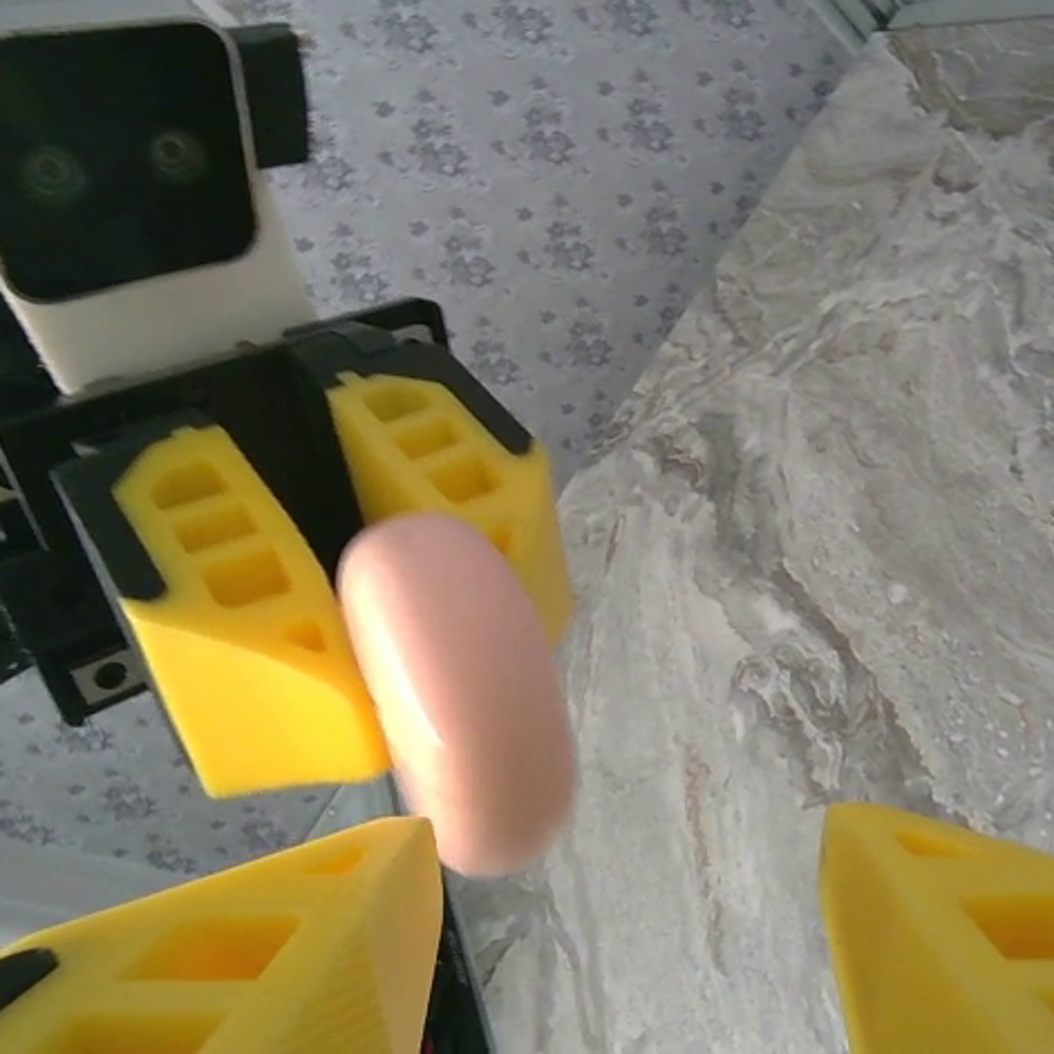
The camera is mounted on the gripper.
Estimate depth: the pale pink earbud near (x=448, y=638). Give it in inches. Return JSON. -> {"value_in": 3.9}
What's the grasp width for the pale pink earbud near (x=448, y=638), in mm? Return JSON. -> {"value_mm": 23}
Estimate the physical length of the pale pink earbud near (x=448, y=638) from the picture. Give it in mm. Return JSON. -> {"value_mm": 46}
